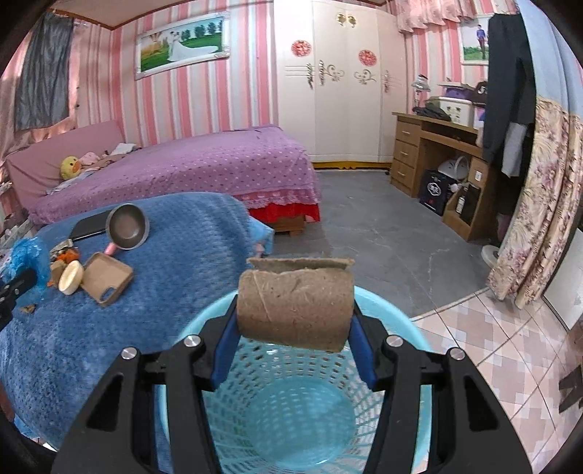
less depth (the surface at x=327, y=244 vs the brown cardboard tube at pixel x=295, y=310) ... the brown cardboard tube at pixel x=295, y=310
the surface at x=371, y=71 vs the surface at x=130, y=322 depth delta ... 167.8 centimeters
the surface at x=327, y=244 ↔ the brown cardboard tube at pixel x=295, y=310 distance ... 112.0 centimeters
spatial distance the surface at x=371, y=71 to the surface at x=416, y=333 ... 269.5 centimeters
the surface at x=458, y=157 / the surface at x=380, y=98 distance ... 123.5 centimeters
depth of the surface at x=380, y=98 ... 205.1 centimeters
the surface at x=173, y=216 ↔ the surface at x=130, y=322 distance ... 24.9 centimeters
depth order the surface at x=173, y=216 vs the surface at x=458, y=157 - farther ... the surface at x=458, y=157
